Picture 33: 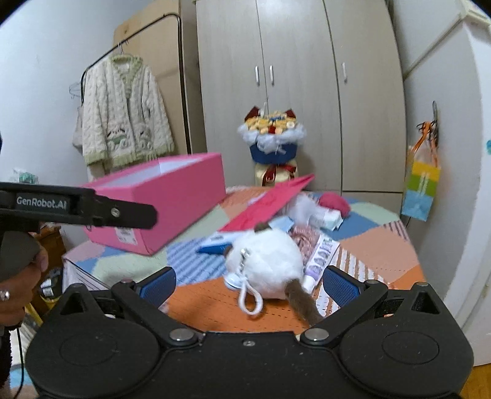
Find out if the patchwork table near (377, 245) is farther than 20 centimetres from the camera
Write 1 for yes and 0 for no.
1
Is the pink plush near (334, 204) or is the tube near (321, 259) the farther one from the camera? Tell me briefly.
The pink plush, by depth.
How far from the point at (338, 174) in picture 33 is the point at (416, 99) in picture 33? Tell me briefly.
Roughly 56.4 centimetres.
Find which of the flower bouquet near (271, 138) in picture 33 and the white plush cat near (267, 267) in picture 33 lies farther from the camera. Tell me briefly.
the flower bouquet
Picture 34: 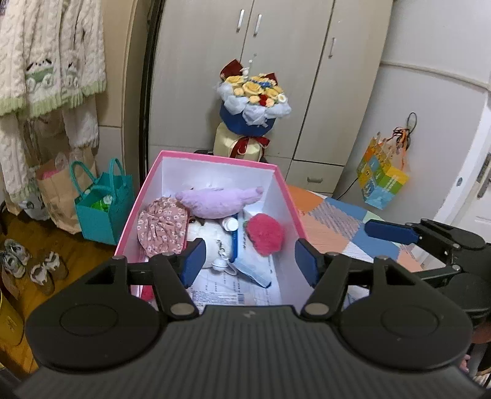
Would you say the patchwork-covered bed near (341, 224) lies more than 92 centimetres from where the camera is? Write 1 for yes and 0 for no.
0
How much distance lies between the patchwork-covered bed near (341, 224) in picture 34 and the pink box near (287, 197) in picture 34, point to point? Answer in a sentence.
That's roughly 23.4 centimetres.
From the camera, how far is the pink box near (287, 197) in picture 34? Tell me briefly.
Roughly 33.7 centimetres from the viewpoint.
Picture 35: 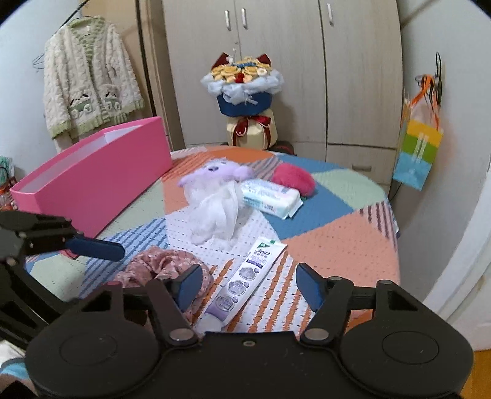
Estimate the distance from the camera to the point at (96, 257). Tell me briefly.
Approximately 17.7 centimetres.
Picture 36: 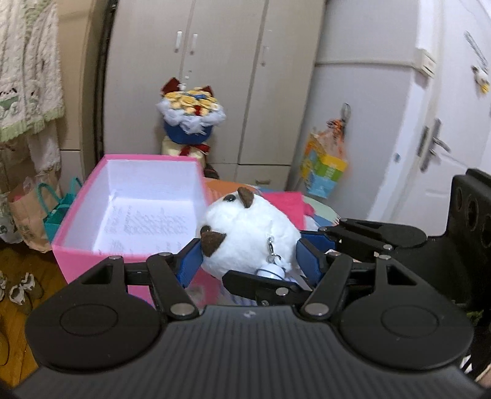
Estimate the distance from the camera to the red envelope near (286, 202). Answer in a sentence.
That's 47.1 centimetres.
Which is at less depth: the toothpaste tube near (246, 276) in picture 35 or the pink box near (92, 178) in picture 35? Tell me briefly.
Going with the toothpaste tube.
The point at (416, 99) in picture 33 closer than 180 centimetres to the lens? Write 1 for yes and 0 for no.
1
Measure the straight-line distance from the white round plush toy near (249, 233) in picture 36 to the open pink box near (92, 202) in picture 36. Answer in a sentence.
It comes to 32.5 centimetres.
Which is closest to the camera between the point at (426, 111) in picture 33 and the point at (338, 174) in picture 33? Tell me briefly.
Closer: the point at (426, 111) in picture 33
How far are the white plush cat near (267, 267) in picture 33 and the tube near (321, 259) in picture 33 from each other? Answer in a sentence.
My estimate is 9.9 centimetres.
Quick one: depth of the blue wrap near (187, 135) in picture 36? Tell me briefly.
Approximately 81.6 centimetres.
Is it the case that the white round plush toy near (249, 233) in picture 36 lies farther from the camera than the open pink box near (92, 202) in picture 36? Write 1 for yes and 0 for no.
0
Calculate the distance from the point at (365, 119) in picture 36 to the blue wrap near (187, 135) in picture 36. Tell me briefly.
~71.5 centimetres
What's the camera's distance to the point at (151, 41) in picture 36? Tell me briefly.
78.8 centimetres from the camera.
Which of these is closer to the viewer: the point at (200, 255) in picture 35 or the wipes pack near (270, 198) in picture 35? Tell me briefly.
The point at (200, 255) in picture 35, it seems.
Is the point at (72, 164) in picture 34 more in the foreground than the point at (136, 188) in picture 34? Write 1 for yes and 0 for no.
1
